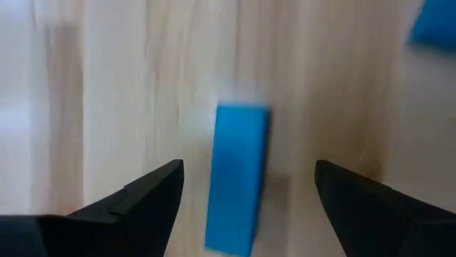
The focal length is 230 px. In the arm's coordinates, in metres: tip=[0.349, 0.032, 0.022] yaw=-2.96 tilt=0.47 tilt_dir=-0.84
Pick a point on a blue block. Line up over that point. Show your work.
Blue block: pixel (241, 121)
Going straight down, the gripper lands at: (251, 170)
Offset right in the picture ≈ -0.005 m
Offset up in the picture ≈ 0.023 m
Picture right, in the arm's axes = (cos(yaw), sin(yaw)) = (cos(-2.96), sin(-2.96)) = (-0.984, -0.181)
Picture up, in the arm's axes = (-sin(yaw), cos(yaw)) = (0.181, -0.984)
Move = offset right * picture right + offset up * picture up = -0.005 * (-0.984, -0.181) + 0.023 * (0.181, -0.984) = (0.009, -0.022) m
Target = tip + move = (0.349, 0.032) + (0.009, -0.022) = (0.358, 0.010) m
Length of the move = sqrt(0.009^2 + (-0.022)^2) = 0.024 m
Lined up before the move (within 0.02 m)? 0.024 >= 0.02, so no
